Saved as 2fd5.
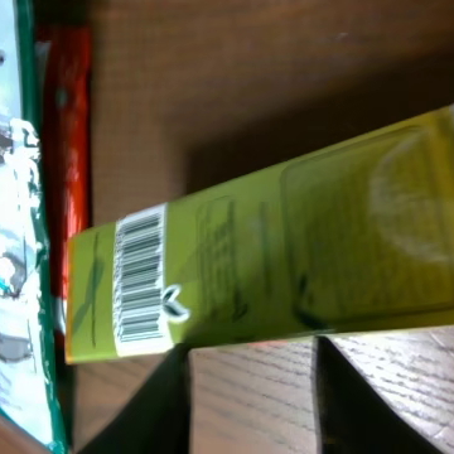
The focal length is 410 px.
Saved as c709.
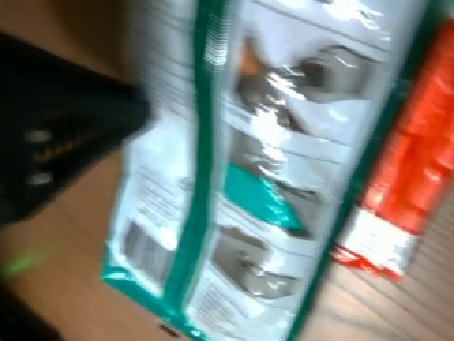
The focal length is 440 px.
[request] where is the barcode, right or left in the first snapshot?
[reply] Left
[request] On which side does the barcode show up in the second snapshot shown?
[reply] Left
